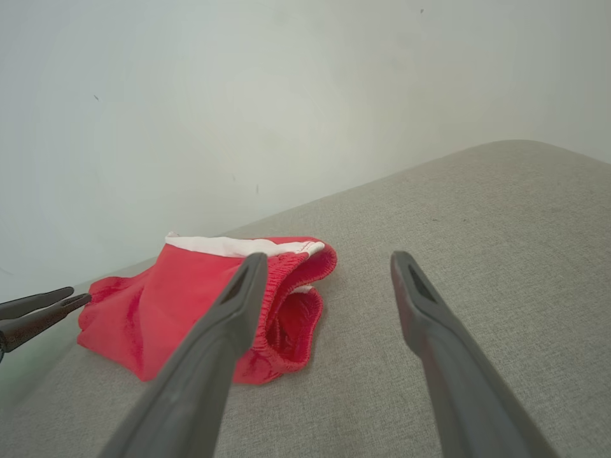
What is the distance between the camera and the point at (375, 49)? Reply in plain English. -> The point at (375, 49) sits 512 mm from the camera.
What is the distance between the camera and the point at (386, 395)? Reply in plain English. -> The point at (386, 395) sits 181 mm from the camera.
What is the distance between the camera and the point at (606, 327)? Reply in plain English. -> The point at (606, 327) sits 161 mm from the camera.
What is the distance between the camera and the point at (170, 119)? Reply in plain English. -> The point at (170, 119) sits 560 mm from the camera.
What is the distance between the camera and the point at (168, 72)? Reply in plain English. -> The point at (168, 72) sits 526 mm from the camera.
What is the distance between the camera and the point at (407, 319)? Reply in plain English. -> The point at (407, 319) sits 84 mm from the camera.
